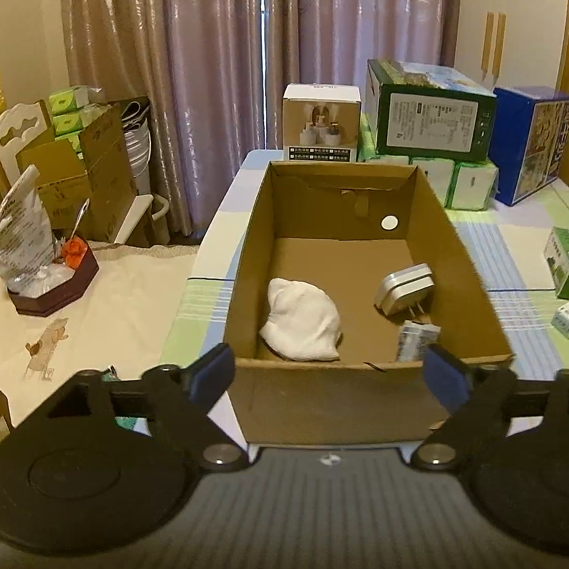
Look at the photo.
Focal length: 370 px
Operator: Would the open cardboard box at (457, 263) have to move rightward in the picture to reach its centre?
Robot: No
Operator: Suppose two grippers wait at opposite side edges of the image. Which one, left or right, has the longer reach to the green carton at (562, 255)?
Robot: Left
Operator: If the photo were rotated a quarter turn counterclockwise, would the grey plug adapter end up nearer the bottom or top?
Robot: Top
